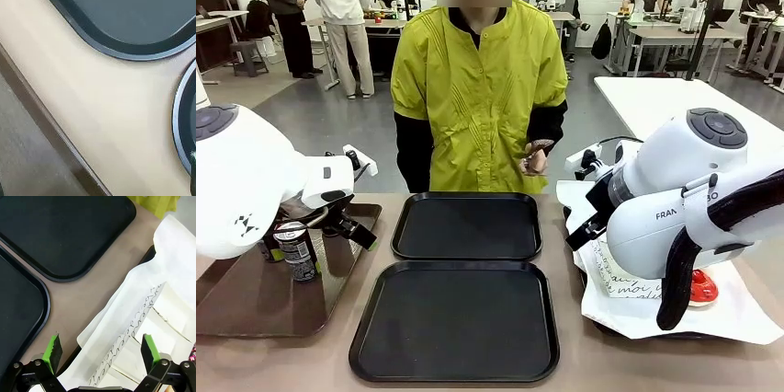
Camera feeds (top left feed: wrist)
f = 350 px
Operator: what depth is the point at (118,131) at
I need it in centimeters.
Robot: That's 24.3 cm.
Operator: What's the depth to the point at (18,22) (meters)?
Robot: Around 0.255 m.
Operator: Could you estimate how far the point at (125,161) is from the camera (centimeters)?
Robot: I'd estimate 24.1 cm.
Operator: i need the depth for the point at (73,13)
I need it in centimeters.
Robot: Around 24.6 cm.
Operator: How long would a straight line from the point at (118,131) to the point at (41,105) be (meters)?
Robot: I'd say 0.056 m.
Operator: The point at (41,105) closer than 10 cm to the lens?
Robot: no
